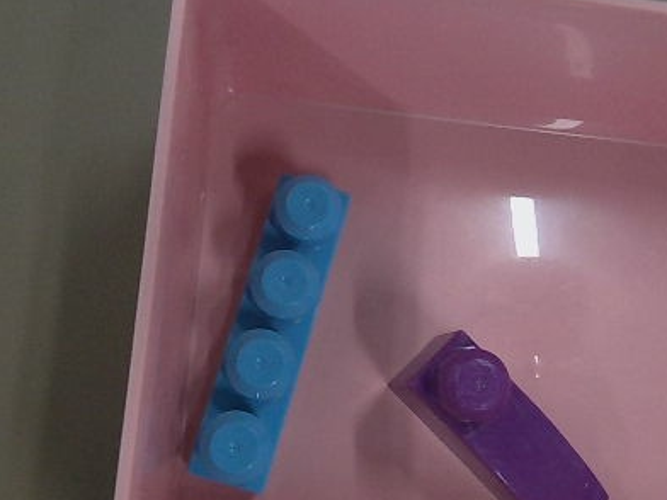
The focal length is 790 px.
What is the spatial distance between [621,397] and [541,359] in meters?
0.040

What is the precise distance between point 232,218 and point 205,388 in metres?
0.075

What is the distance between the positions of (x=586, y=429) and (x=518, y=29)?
0.174 meters

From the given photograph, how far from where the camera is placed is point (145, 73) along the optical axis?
0.358m

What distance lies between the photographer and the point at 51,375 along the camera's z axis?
1.066ft

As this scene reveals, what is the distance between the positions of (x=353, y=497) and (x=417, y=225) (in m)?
0.123

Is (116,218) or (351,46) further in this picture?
(116,218)

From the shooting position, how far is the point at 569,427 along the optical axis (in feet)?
1.141

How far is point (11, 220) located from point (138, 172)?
0.187ft

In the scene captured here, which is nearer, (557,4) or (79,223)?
(557,4)

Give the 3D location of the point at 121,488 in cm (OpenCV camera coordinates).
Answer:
(-6.1, 6.9, 22.6)

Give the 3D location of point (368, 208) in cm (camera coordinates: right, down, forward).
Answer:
(1.6, -1.9, 35.8)

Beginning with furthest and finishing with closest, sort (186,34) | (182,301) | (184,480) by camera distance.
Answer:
1. (184,480)
2. (182,301)
3. (186,34)

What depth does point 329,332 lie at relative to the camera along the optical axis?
1.127ft

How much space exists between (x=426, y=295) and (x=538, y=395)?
67 millimetres

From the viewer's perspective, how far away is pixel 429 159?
0.366 metres

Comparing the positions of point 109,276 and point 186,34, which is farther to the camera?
point 109,276

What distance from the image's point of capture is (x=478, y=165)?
1.208 feet

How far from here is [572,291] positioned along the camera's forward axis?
0.361 metres

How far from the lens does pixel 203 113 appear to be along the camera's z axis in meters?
0.325

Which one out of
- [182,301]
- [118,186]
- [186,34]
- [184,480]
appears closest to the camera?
[186,34]

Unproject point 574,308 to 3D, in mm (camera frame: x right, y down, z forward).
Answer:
(109, 27, 359)

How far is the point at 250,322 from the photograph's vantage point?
0.320 metres
